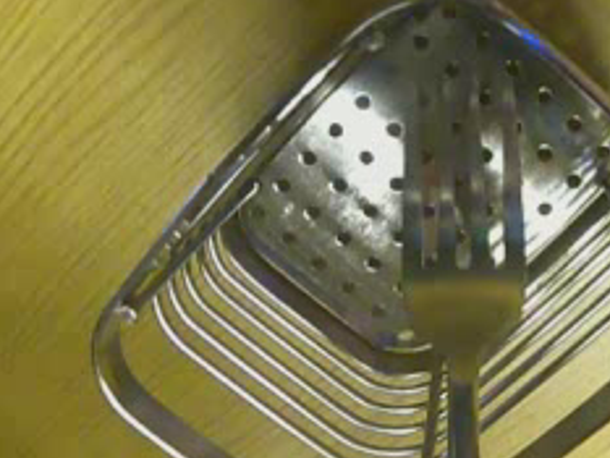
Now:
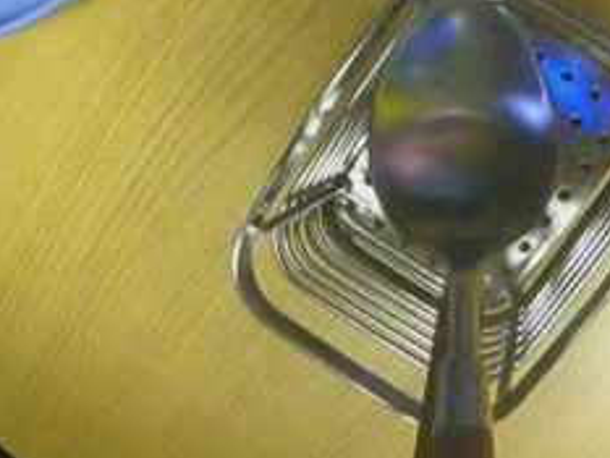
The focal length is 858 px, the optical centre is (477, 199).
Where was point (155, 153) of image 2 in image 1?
[33, 116]
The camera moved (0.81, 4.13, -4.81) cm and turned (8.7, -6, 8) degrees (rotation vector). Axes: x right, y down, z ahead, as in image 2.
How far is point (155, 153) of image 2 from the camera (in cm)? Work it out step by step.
Match in image 1: (33, 116)
Lens distortion: too large to triangulate
Estimated depth: about 27.7 cm
